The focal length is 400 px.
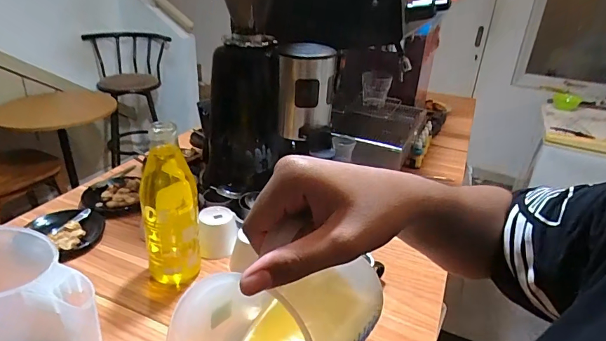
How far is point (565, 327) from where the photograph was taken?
10.63 inches

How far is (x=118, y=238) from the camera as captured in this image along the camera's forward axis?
75.3 cm

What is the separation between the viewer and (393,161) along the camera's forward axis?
1.021 meters

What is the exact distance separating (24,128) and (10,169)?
225 millimetres

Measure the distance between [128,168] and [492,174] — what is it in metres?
2.420

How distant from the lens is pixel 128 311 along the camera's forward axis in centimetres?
60.2

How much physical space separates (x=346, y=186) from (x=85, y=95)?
269.4cm

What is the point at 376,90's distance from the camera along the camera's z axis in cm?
101.2

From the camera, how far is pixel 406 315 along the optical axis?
0.624 meters

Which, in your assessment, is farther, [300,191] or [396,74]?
[396,74]

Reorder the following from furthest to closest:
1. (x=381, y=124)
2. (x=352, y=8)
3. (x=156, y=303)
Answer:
(x=381, y=124)
(x=352, y=8)
(x=156, y=303)

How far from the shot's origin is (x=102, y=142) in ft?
8.528

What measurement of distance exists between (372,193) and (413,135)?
80.8cm

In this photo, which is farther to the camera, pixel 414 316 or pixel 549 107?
pixel 549 107

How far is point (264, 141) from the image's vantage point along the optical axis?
3.266 feet

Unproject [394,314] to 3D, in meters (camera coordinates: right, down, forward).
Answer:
(0.142, 0.224, 0.624)

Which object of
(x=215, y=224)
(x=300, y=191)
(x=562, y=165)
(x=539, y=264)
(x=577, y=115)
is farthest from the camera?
(x=577, y=115)

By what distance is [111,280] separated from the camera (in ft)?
2.153

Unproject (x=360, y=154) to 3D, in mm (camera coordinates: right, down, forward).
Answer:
(132, -36, 926)

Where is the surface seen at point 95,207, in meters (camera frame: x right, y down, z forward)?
(-0.426, 0.075, 0.822)

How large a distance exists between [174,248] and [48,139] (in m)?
1.915

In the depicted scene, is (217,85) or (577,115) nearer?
(217,85)

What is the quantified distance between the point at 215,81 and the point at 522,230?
675 mm
